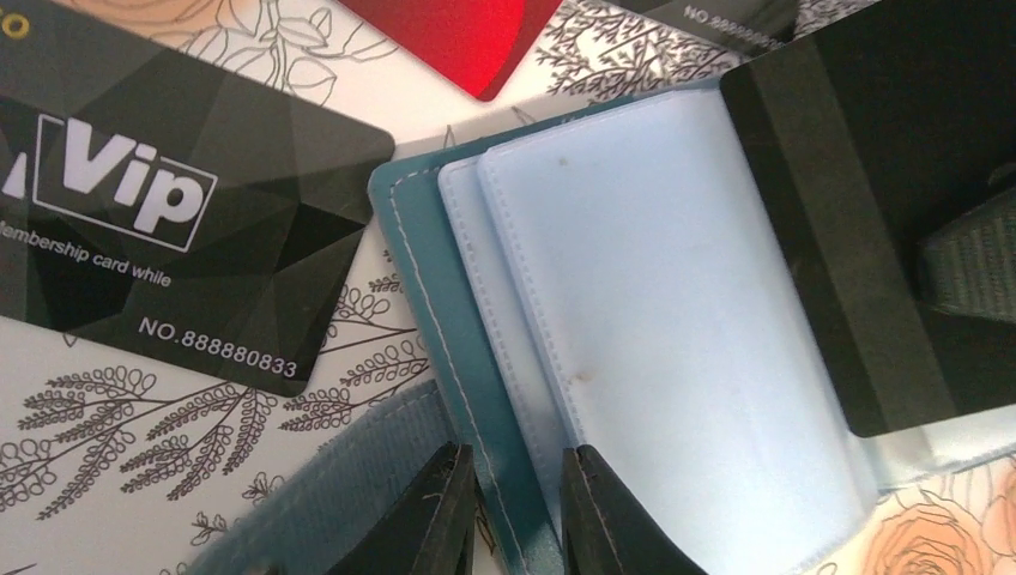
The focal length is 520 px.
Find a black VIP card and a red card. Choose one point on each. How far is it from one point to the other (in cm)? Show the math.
Black VIP card: at (185, 206), depth ≈ 9.3 cm
Red card: at (471, 36), depth ≈ 10.8 cm
Offset across the image ≈ 6.3 cm
Depth offset = 10.8 - 9.3 = 1.5 cm
Straight-line distance = √(offset across the image² + depth offset²) = √(6.3² + 1.5²) = 6.5 cm
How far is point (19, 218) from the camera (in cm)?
8.7
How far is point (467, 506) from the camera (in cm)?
8.8
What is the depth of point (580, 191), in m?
0.098
